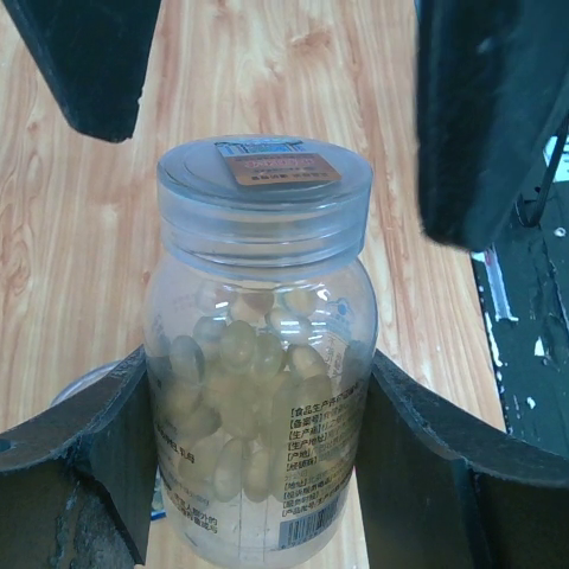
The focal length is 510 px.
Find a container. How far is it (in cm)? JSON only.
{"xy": [261, 311], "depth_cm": 9.0}
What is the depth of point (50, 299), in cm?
38.9
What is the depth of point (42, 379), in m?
0.365
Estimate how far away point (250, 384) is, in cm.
9.4
